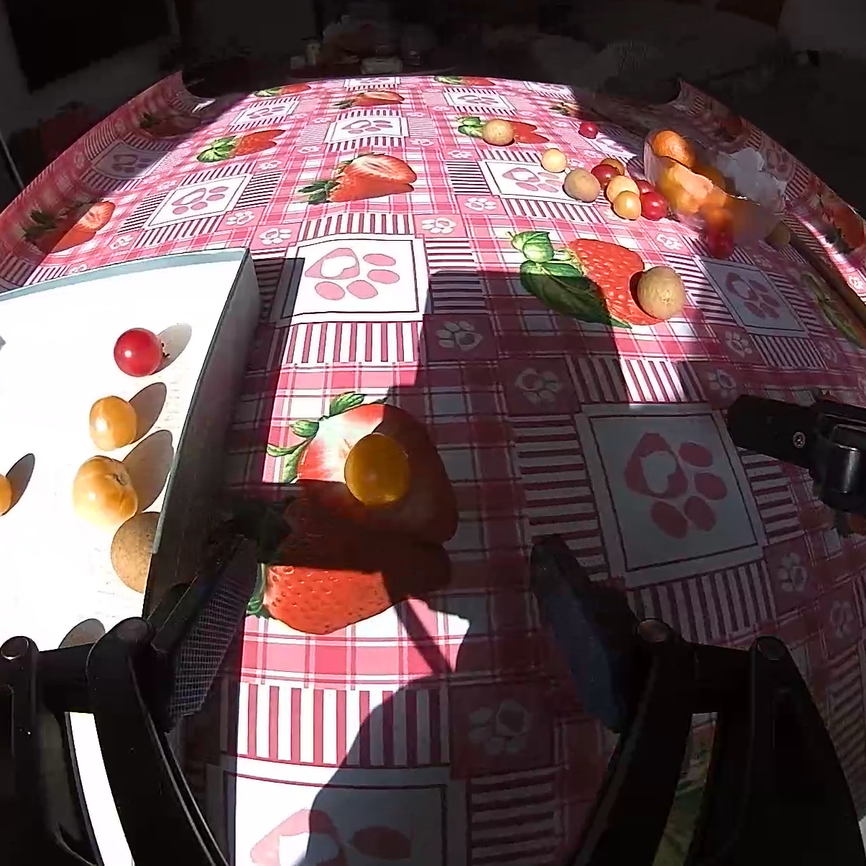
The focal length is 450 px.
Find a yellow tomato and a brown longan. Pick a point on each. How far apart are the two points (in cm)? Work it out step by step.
Yellow tomato: pixel (378, 469), depth ≈ 13.3 cm
Brown longan: pixel (135, 550), depth ≈ 11.1 cm
Difference across the image ≈ 7.5 cm
Depth difference = 13.3 - 11.1 = 2.2 cm
Distance = sqrt(difference across the image^2 + depth difference^2) = sqrt(7.5^2 + 2.2^2) = 7.8 cm
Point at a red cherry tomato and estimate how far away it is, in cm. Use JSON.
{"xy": [139, 351], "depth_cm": 16.3}
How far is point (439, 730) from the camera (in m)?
0.10
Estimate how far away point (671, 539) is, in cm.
12.8
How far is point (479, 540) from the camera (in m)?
0.13
